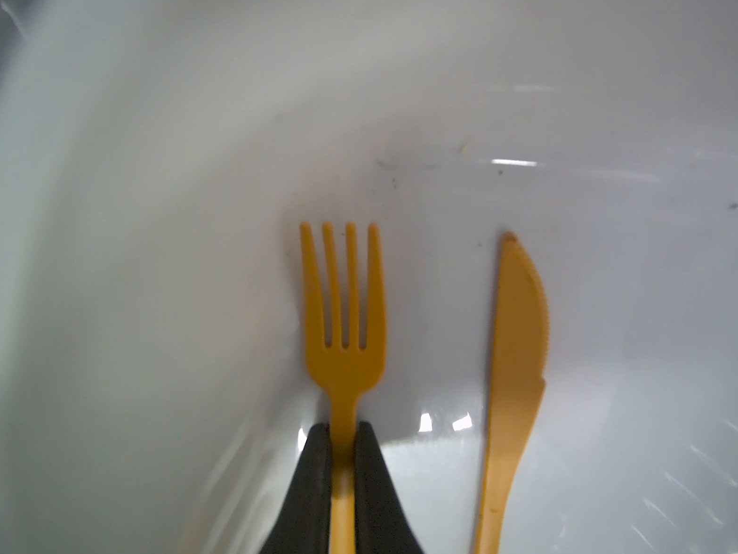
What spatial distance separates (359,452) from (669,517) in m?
0.096

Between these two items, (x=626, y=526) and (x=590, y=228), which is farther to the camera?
(x=626, y=526)

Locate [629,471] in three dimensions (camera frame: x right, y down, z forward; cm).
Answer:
(7.4, 5.2, 9.9)

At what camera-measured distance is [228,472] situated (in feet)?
0.348

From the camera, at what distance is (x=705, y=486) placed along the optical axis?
0.100m

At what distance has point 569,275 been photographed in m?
0.084

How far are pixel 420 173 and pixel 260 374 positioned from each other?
0.235 feet

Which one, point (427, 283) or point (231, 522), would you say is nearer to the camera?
point (427, 283)

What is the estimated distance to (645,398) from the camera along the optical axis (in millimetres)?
93

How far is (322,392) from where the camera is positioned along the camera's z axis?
94 millimetres

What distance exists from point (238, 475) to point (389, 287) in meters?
0.081

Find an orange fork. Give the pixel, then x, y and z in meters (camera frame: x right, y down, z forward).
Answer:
(346, 370), at (-0.007, 0.024, 0.088)

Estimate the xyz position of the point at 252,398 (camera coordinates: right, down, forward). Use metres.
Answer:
(-0.037, 0.036, 0.098)

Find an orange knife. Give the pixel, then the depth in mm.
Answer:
(517, 338), 88 mm

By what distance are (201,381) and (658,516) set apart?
14.2 cm

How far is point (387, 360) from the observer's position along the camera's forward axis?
0.091m

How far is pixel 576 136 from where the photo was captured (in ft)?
0.244

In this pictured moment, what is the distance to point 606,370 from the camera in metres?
0.091

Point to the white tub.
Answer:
(144,240)
